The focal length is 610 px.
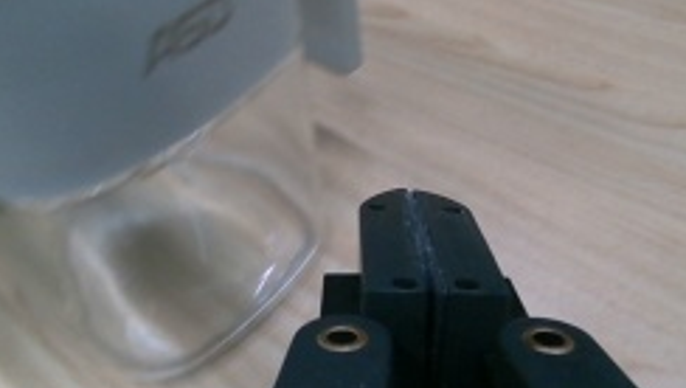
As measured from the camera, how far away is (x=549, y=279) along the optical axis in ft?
0.549

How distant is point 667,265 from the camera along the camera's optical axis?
0.552ft

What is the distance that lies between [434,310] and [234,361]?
91 millimetres

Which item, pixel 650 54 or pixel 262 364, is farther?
pixel 650 54

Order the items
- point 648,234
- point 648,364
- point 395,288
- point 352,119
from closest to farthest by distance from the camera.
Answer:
point 395,288 → point 648,364 → point 648,234 → point 352,119

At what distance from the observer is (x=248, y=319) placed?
165mm

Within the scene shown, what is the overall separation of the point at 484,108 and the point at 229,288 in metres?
0.109

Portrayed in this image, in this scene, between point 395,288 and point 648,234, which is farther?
point 648,234

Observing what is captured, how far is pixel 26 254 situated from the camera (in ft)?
0.605

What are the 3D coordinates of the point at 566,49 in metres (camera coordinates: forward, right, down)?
(0.236, 0.086, -0.056)

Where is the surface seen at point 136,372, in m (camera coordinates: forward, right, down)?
(0.157, -0.053, 0.046)

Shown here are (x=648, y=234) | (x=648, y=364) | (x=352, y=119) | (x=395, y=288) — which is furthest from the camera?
(x=352, y=119)

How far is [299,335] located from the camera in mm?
74

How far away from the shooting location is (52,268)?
0.180m

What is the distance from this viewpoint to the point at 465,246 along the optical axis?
9.0cm

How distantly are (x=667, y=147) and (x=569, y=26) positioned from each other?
72 millimetres

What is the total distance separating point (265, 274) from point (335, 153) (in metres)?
0.052

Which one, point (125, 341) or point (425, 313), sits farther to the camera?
point (125, 341)

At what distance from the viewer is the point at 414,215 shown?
10.7 cm

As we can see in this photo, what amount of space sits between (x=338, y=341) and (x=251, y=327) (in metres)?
0.093

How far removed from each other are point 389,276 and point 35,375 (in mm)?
119

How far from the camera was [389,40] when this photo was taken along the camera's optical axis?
0.246 m

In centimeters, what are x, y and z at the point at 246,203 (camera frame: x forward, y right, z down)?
(19.3, -3.0, 0.3)
